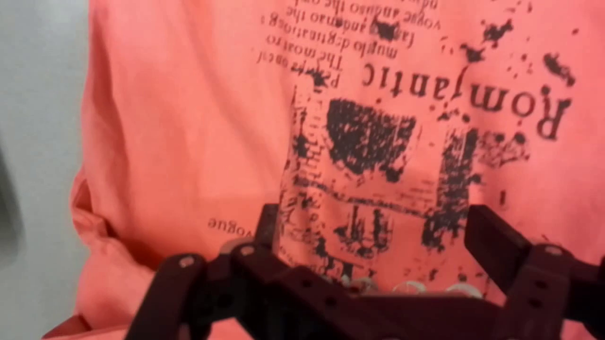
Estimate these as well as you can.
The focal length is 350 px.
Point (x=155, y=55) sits 21.0 centimetres from the camera.
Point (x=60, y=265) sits 28.3 centimetres from the camera.
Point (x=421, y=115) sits 18.0 centimetres from the camera.
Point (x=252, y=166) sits 20.4 centimetres from the camera.
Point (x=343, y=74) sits 18.3 centimetres from the camera.
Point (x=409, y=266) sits 18.9 centimetres from the camera.
